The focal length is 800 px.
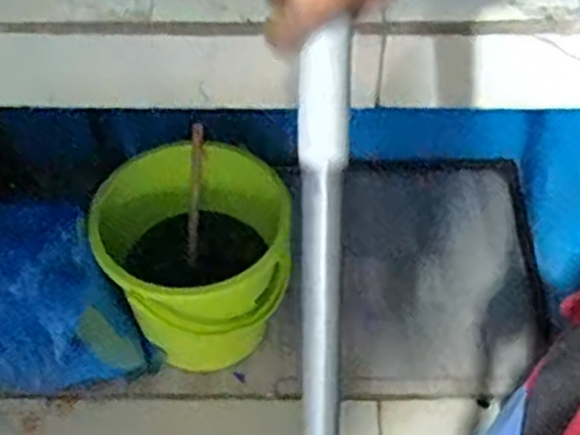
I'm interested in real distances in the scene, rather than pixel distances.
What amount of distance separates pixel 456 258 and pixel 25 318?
818mm

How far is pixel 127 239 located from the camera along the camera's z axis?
4.573 feet

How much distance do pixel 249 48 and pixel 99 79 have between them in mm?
143

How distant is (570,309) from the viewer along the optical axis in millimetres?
548

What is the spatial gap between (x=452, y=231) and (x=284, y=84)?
86.8 cm

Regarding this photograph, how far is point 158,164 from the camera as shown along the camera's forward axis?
4.478 feet

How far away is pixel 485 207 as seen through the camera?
1.616 metres

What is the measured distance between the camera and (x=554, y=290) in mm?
1515

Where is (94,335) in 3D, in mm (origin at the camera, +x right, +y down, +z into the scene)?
(-317, 191, 1279)

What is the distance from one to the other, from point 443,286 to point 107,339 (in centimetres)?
63.7

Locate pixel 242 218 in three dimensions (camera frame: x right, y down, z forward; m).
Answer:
(-0.086, 0.002, 1.464)

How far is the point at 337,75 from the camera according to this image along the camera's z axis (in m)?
0.429

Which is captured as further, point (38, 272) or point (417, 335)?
point (417, 335)

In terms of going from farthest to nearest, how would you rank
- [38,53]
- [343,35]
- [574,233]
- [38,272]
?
[574,233] > [38,272] > [38,53] > [343,35]

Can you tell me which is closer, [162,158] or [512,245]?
[162,158]

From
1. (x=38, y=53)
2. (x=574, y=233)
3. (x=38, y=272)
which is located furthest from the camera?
(x=574, y=233)

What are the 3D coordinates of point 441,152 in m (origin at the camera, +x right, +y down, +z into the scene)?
(0.302, -0.127, 1.637)

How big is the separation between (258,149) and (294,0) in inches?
43.74

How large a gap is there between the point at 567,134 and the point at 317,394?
128.6cm

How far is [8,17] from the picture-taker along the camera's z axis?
766 millimetres

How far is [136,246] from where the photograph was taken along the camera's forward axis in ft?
4.663

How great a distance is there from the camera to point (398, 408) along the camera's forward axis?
1373 millimetres

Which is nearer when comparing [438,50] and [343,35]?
[343,35]
